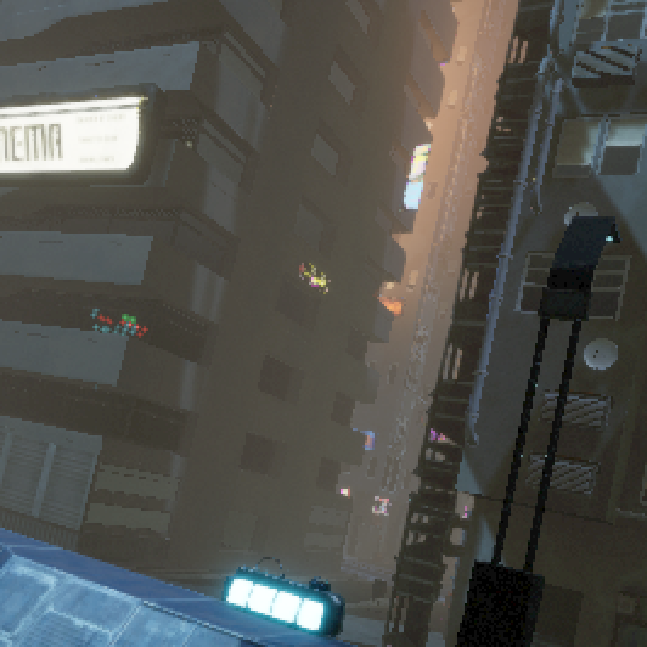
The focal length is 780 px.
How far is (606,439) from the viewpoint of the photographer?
15.1 m

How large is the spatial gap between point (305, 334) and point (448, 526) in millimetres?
14201

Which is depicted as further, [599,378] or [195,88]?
[195,88]

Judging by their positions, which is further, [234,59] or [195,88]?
[234,59]

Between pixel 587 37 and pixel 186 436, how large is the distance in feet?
52.2

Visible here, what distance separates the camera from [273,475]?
30.2 metres

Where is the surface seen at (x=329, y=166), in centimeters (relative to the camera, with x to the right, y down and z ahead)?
(19, -604, 3262)

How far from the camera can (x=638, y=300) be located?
15.7 meters

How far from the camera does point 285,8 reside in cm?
2864

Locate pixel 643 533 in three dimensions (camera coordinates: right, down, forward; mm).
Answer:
(6497, 4370, 15640)

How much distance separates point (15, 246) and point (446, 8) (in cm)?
2443

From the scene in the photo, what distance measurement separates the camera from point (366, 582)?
33.2 meters

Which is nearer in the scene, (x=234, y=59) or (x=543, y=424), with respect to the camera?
(x=543, y=424)

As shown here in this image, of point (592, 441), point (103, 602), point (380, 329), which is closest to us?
point (103, 602)

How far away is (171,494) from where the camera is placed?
2443cm

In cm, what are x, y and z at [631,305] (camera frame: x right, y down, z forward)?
(602, -23, 1573)

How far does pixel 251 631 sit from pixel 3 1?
2916cm

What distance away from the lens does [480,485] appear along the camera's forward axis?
1593 cm

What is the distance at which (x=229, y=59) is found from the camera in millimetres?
26317

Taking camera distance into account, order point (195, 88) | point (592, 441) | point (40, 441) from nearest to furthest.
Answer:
point (592, 441) < point (40, 441) < point (195, 88)

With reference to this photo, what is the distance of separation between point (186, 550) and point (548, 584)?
13186mm

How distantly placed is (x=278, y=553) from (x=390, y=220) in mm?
16470

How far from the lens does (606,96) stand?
56.8ft
